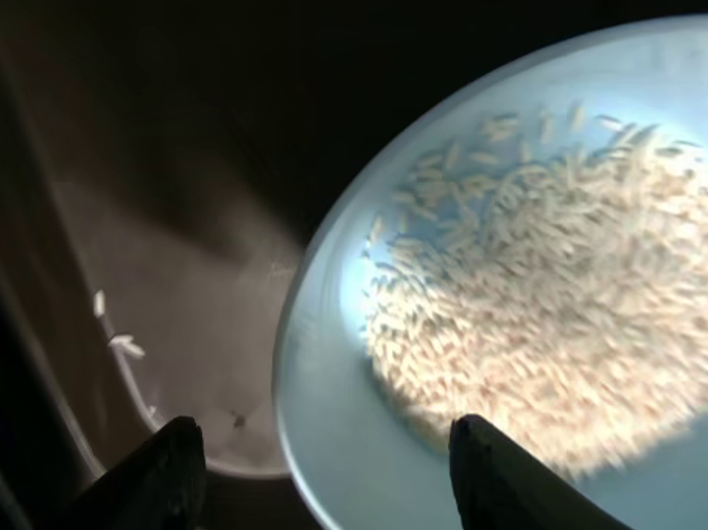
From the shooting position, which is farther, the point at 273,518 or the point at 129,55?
the point at 273,518

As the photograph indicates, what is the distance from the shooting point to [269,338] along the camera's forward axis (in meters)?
0.14

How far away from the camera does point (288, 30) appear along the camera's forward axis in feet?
0.35

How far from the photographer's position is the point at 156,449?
0.251ft

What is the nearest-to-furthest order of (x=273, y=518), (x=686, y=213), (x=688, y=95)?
1. (x=688, y=95)
2. (x=686, y=213)
3. (x=273, y=518)

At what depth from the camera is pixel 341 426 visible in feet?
0.38

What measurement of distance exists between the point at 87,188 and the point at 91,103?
0.02 metres

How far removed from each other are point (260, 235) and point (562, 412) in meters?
0.09

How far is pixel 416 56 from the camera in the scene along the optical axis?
111 millimetres

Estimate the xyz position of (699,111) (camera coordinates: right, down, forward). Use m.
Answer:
(0.064, -0.029, 0.097)

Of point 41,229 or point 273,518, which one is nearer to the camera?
point 41,229

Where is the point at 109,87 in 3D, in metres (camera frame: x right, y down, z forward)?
(-0.055, -0.040, 0.111)

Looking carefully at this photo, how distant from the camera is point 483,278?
0.405ft

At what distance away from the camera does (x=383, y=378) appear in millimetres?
133

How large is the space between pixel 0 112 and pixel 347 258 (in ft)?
0.28

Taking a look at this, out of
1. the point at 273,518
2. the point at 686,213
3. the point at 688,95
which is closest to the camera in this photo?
the point at 688,95

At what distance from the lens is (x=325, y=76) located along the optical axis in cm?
11.2

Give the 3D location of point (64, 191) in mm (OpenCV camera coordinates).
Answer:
(-71, -18, 119)

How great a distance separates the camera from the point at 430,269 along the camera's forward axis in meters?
0.12

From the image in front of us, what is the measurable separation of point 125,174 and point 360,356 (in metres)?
0.07

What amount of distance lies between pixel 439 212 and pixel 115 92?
0.08 metres

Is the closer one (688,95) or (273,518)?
(688,95)

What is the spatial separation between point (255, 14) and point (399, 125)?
39 mm
